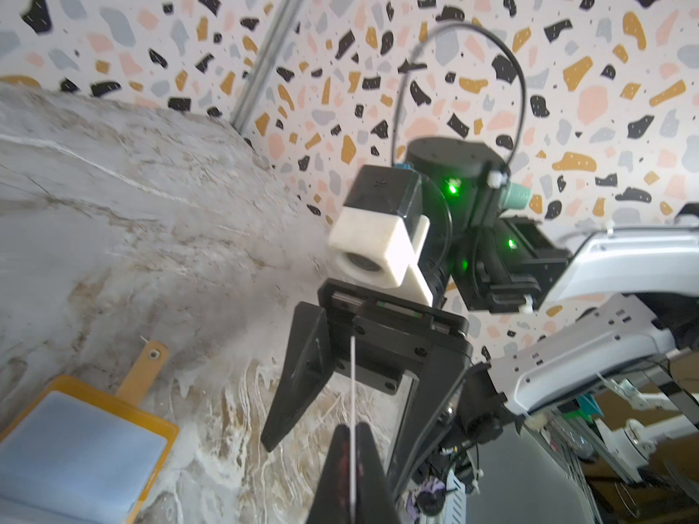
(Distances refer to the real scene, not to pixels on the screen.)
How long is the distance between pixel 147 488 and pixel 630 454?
150.7cm

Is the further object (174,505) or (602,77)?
(602,77)

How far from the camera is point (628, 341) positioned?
1.086ft

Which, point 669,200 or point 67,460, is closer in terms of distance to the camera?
point 67,460

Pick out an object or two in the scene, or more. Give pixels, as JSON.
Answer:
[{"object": "card", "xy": [352, 385]}]

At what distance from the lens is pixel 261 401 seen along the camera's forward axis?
0.341 m

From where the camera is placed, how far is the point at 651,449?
100.9 centimetres

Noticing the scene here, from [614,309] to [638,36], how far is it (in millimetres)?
495

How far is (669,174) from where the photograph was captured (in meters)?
0.560

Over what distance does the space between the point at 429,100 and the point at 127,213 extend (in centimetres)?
60.5

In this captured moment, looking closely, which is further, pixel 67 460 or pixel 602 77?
pixel 602 77

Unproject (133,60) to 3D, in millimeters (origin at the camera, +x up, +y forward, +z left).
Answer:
(325, 530, 375)

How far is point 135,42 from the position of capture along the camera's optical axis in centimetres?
51.5

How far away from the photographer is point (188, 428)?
0.908 ft

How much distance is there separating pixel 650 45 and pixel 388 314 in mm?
724

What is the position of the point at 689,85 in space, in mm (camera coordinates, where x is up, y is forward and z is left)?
(287, 527, -591)

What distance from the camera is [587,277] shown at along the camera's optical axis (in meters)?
0.254

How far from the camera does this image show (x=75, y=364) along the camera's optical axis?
0.256m
